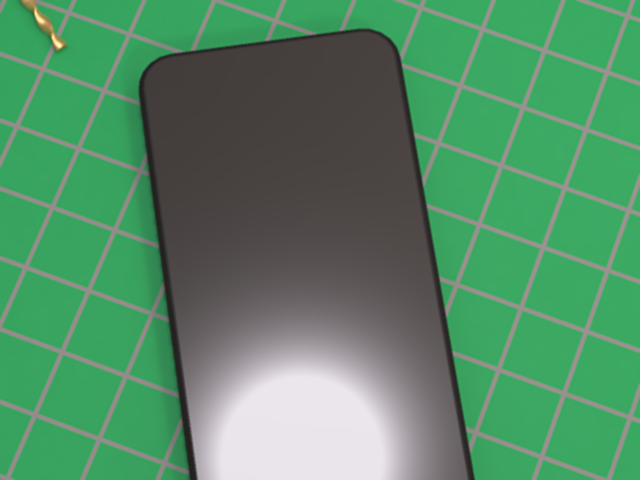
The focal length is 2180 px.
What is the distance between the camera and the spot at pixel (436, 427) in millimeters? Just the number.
563

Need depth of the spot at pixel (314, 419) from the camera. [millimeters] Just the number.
564

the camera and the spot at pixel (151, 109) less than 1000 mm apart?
Yes

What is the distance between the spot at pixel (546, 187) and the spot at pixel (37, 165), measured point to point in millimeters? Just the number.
139

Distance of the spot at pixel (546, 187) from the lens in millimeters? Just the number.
594

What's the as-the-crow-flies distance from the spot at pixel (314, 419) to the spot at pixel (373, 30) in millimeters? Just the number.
112

